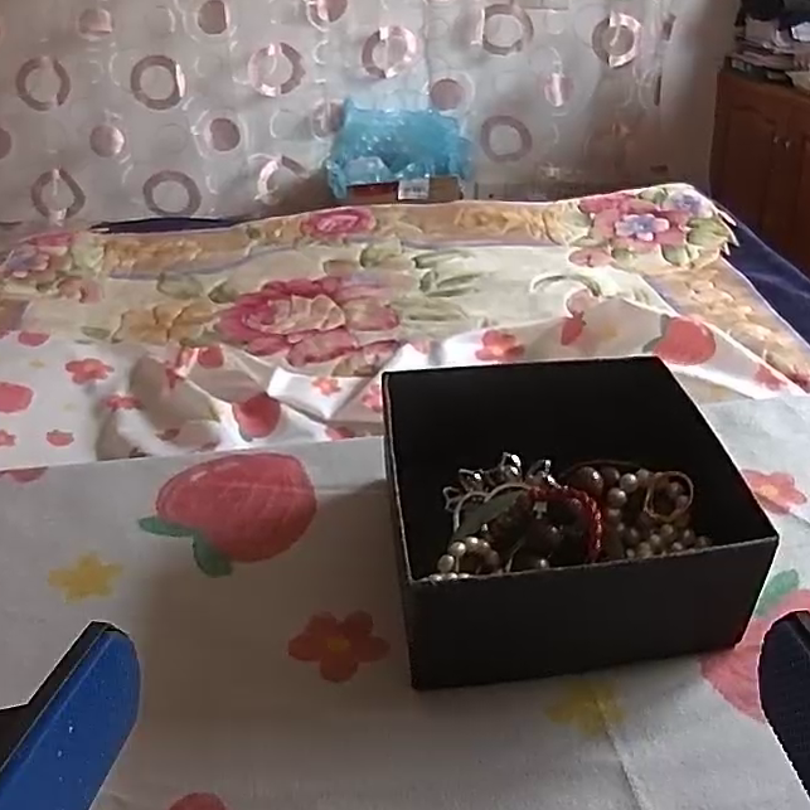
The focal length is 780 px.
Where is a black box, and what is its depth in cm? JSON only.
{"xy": [547, 621], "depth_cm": 24.5}
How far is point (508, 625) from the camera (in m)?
0.24
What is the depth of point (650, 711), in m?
0.25
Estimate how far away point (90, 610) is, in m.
0.28
